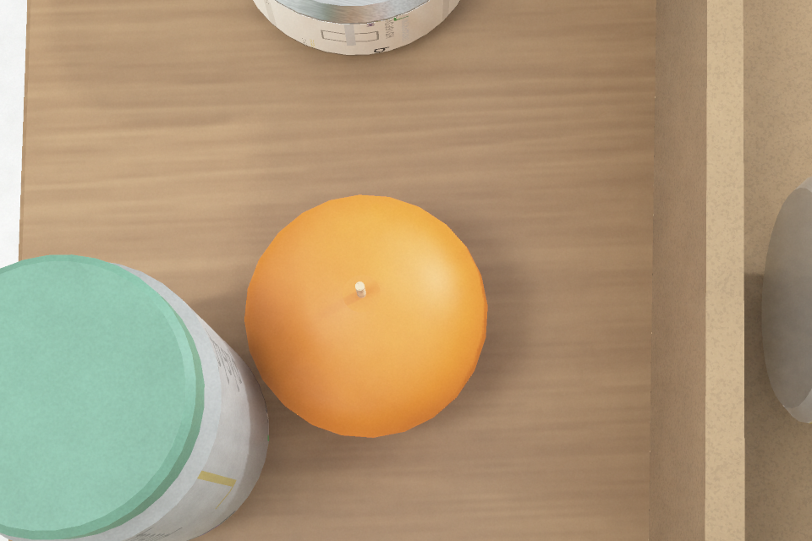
Is pixel <805, 205> more distant from the camera than 100 millimeters?
(a) Yes
(b) No
-> a
Which one is farther, camera-wise: pixel <392, 126> or the jar at <118, 408>?
(a) the jar at <118, 408>
(b) pixel <392, 126>
-> b
From the camera, how far is pixel <245, 467>?
(a) 205 millimeters
(b) 124 millimeters
(c) 340 millimeters
(d) 75 millimeters
-> c
